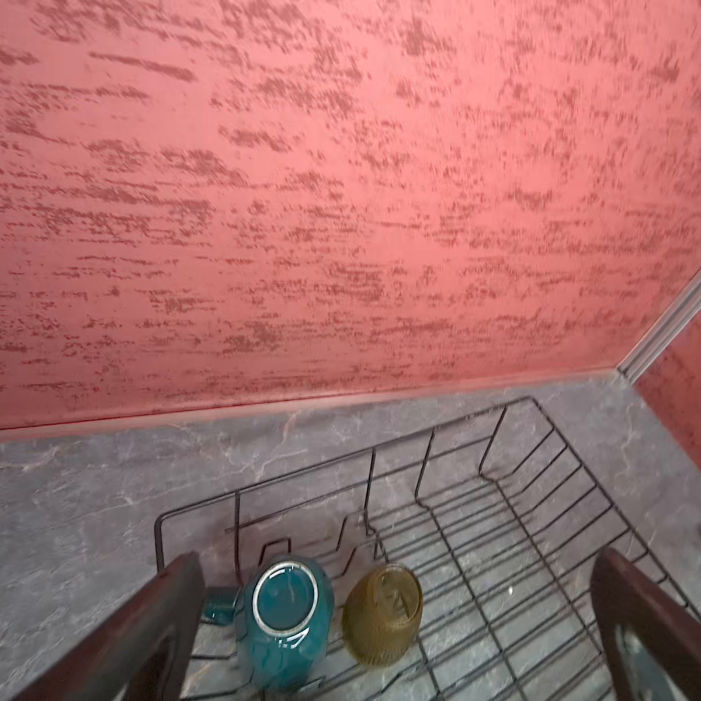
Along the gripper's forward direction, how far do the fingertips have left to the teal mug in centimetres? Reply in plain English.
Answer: Only counting the approach direction, the teal mug is forward of the fingertip plane by 11.3 centimetres.
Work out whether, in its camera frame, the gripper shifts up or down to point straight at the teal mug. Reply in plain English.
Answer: Aiming the end effector at the teal mug requires, in the camera image, a move down.
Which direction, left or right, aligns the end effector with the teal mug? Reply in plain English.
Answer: To bring the tool in line with the teal mug, nudge it left.
